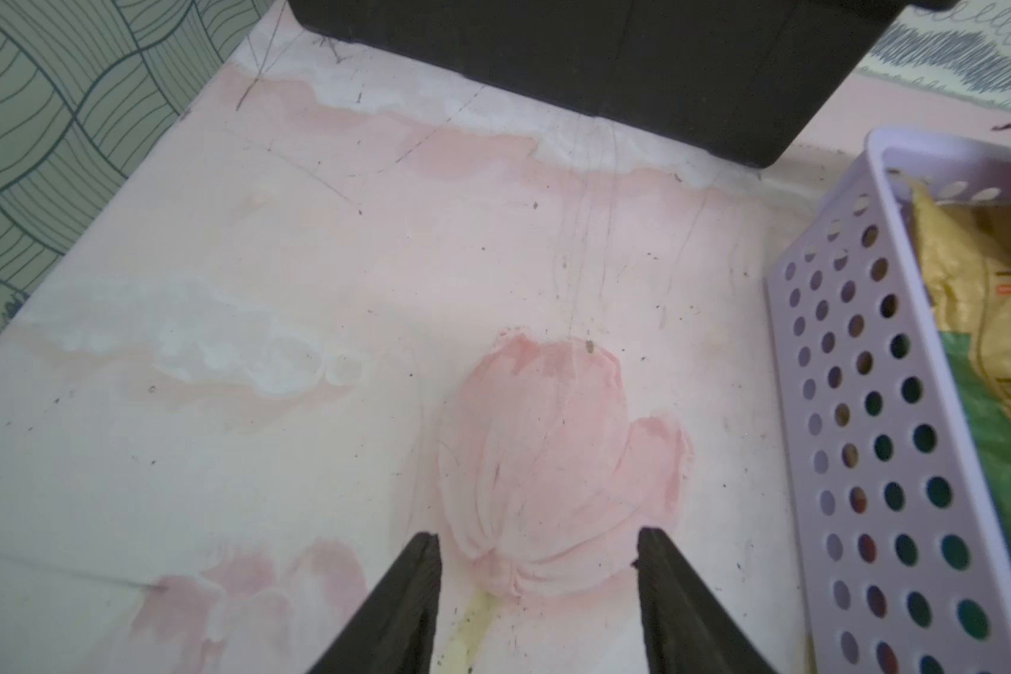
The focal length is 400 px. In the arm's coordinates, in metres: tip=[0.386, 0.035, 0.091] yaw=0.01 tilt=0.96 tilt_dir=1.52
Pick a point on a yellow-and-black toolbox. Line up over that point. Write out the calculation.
Yellow-and-black toolbox: at (593, 41)
Going straight down, the gripper lands at: (523, 554)
Gap right in the picture ≈ 0.033 m
Gap up in the picture ≈ 0.237 m
Picture right, in the arm's axes = (cos(yaw), sin(yaw)) = (cos(0.01), sin(0.01)) = (1.000, 0.010)
Picture up, in the arm's axes = (-sin(yaw), cos(yaw)) = (-0.010, 1.000)
Move = gap right × picture right + gap up × picture up = 0.033 × (1.000, 0.010) + 0.237 × (-0.010, 1.000) = (0.031, 0.237) m
Target = tip + move = (0.386, 0.035) + (0.031, 0.237) = (0.417, 0.272) m
Length of the move = √(0.031² + 0.237²) = 0.239 m
Lined up to begin with (within 0.02 m)? 0.239 ≥ 0.02, so no
